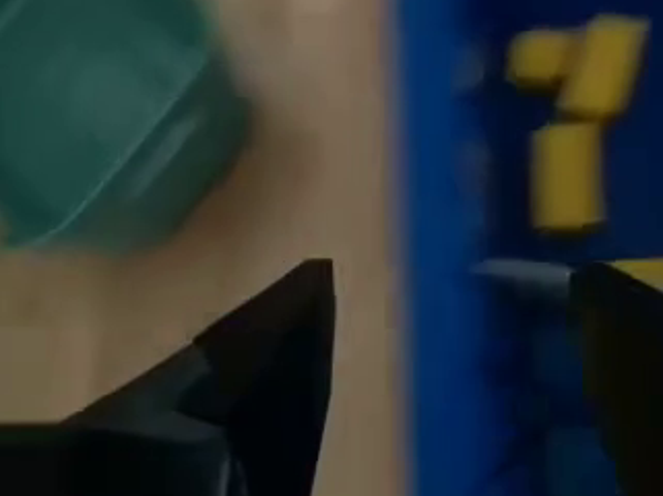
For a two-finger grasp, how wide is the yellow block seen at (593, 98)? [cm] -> About 3.5 centimeters across.
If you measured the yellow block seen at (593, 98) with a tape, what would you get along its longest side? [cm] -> It comes to about 6.6 centimeters.
